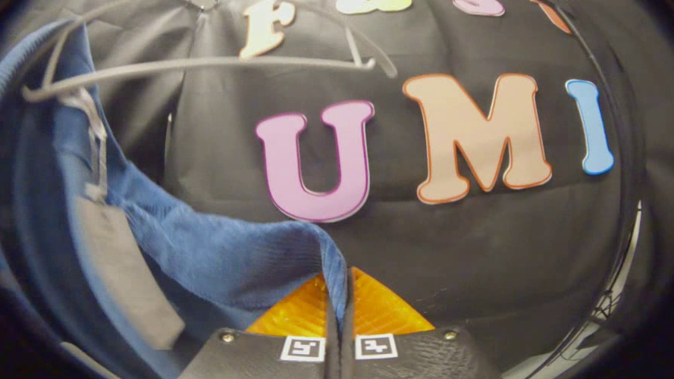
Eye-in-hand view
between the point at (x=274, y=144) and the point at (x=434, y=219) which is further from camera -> the point at (x=274, y=144)
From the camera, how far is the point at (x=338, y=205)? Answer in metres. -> 0.528 meters
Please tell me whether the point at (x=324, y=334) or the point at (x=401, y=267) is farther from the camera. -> the point at (x=401, y=267)
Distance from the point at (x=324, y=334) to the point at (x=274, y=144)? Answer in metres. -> 0.551 meters
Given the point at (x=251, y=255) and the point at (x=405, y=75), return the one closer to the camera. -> the point at (x=251, y=255)
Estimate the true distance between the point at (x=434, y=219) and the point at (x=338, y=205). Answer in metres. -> 0.209 meters
